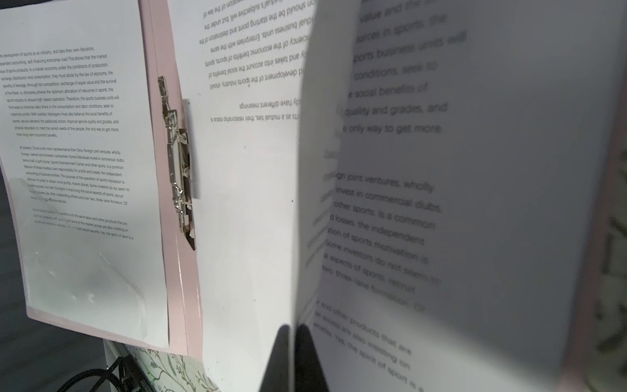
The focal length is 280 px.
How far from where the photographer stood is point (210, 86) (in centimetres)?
16.8

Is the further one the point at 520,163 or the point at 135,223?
the point at 135,223

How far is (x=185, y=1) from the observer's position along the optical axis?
167mm

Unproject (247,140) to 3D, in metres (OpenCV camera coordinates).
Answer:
(-0.039, -0.030, 0.157)

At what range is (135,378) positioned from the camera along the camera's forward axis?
421mm

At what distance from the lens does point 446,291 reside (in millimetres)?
104

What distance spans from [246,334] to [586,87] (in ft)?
0.66

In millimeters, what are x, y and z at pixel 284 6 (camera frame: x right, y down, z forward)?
(-14, -82, 124)

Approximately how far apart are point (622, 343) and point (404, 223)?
0.06 metres

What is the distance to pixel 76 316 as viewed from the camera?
11.34 inches

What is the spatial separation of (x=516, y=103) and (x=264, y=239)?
0.421 ft

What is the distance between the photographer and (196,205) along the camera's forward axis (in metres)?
0.20

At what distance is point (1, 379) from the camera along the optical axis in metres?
0.48

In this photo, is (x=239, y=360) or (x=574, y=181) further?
(x=239, y=360)

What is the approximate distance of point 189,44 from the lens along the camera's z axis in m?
0.17

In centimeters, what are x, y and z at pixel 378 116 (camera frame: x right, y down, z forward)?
(2.4, -2.9, 10.7)

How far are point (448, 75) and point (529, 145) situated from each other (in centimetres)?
3.0

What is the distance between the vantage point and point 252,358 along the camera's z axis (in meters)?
0.19

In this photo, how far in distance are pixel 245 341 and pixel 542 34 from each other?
0.21m

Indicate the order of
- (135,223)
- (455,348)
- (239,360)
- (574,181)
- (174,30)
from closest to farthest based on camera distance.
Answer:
1. (574,181)
2. (455,348)
3. (174,30)
4. (239,360)
5. (135,223)

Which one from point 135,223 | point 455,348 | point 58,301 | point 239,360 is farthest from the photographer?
point 58,301

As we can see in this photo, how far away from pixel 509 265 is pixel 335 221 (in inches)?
2.53
